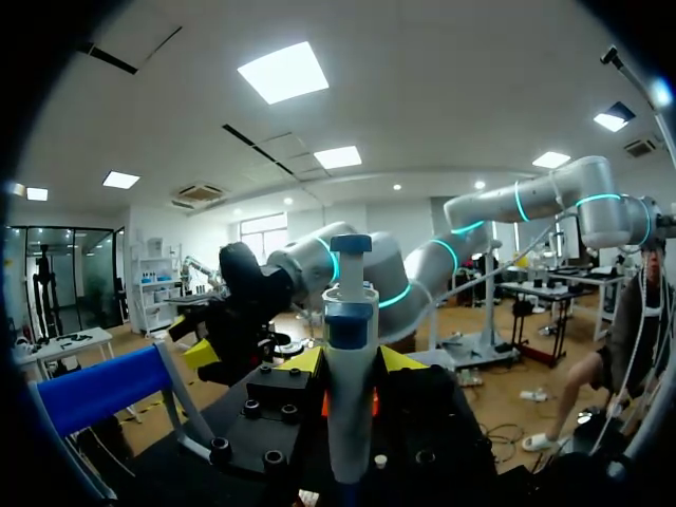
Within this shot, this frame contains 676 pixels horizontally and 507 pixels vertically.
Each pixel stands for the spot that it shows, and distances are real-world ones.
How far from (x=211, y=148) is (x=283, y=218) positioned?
11.271ft

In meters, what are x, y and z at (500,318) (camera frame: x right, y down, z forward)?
(2.541, 0.912, 3.071)

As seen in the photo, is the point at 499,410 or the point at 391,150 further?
the point at 391,150

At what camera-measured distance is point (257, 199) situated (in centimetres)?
413.0

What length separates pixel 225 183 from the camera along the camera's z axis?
10.647 feet

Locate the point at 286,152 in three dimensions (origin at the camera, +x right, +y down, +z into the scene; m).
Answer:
(-0.832, -1.500, 2.671)

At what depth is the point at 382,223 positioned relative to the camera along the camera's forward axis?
5207 mm

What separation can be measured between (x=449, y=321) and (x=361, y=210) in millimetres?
3211

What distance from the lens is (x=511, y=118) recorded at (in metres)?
1.660

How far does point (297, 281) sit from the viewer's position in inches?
12.92

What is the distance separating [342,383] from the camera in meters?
0.097

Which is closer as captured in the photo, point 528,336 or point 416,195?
point 528,336

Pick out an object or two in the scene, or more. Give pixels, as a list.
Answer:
- pipette (349,364)

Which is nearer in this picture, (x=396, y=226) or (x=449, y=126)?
(x=449, y=126)

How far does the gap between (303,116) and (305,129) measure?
258mm

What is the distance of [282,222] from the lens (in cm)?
551.9

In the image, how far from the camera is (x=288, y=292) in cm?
31.6

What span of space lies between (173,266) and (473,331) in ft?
18.771
